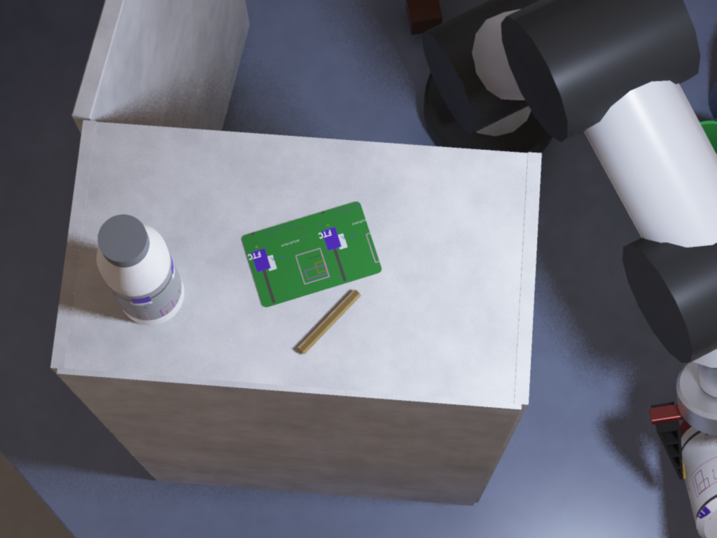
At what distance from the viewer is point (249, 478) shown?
5.052ft

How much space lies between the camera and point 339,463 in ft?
4.581

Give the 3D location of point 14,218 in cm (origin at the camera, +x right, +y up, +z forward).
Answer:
(-35.8, 5.3, 168.4)

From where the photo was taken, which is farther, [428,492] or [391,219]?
[428,492]

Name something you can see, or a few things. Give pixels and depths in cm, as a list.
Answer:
- cube (423,15): 170.5 cm
- bottle (138,270): 100.0 cm

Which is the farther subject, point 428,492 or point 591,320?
point 591,320

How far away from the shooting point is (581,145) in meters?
1.700

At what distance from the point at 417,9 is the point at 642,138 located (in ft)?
1.656

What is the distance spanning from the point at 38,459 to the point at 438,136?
52.1 cm

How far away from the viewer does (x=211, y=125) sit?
1.638 meters

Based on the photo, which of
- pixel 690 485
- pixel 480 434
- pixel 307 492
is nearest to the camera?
pixel 480 434

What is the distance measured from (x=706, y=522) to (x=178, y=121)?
1.954 feet

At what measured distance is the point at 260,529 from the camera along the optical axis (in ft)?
5.242

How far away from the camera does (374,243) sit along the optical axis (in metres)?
1.120

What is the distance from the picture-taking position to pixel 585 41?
1.228 metres

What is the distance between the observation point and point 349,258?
1116mm

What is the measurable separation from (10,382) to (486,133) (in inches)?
21.55

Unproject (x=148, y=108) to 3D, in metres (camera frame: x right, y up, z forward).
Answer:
(-0.172, 0.131, 1.326)
